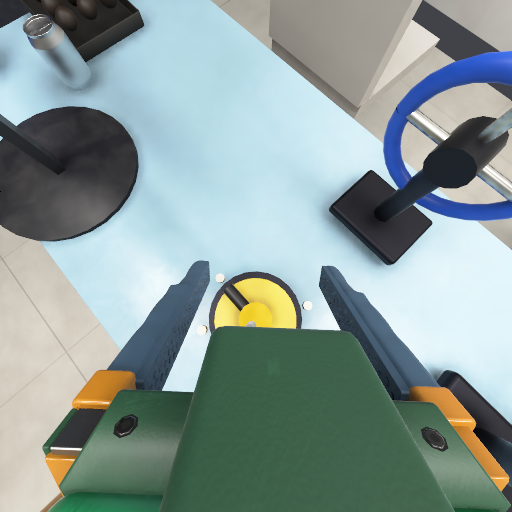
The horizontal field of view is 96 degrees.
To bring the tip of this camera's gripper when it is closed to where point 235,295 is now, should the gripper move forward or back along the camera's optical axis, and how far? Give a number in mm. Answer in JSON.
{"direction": "forward", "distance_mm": 80}

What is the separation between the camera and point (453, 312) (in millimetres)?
350

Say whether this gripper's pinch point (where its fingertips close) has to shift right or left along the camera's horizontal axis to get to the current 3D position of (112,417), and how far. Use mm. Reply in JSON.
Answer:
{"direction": "left", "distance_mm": 39}

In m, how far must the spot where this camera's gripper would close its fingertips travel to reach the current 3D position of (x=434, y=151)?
0.20

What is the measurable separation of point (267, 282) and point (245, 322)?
5.0 centimetres

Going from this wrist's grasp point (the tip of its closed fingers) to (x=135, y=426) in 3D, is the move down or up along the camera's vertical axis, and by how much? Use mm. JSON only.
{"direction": "down", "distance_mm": 24}

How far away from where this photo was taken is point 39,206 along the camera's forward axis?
36.7cm

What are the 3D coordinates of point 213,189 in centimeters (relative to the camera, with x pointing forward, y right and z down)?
(39.5, -7.4, -11.5)

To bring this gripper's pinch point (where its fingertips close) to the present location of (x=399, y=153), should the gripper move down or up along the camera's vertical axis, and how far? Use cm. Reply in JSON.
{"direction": "up", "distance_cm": 13.2}

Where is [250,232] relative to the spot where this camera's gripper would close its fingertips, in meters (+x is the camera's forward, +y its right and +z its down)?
(0.209, -0.016, -0.052)

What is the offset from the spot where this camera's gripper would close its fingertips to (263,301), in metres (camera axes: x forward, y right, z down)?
(0.086, 0.002, 0.038)

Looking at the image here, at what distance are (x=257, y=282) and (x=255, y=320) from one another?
0.04m

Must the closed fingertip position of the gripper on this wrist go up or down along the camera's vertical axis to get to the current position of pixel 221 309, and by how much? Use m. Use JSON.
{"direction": "down", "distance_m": 0.046}

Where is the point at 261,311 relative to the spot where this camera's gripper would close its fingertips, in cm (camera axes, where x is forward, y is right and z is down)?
(7.5, -0.1, 4.6)

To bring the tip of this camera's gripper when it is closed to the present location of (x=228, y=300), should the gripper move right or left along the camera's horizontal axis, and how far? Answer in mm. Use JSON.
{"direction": "left", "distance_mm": 37}

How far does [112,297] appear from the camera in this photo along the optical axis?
0.35 m

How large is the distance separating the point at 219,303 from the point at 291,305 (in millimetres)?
80

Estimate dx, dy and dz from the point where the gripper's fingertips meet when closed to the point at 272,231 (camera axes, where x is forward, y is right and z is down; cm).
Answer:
(21.0, 2.1, -5.4)

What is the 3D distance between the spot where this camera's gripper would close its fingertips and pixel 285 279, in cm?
19.8

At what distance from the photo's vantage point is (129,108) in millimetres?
432
